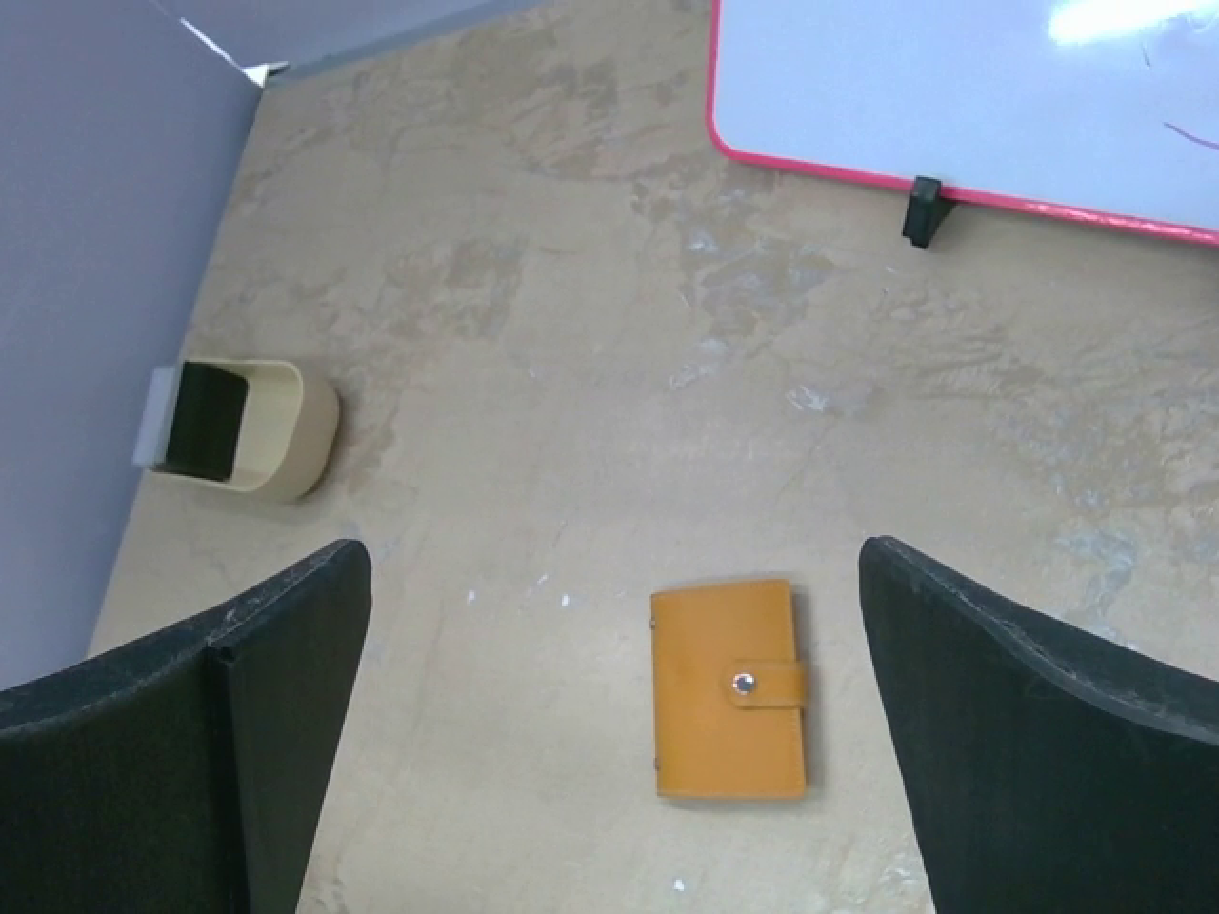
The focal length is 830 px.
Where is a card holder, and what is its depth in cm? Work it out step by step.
Pixel: (726, 671)
Edges: (725, 585), (734, 798)
Size in the image = sqrt((734 - 725)^2 + (798 - 585)^2) = 213 px
Physical size ≈ 10.3 cm
Depth = focal length * physical size / size in the image = 830 * 10.3 / 213 = 40.1 cm
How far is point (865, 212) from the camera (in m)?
0.466
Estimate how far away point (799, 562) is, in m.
0.429
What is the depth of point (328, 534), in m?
0.604
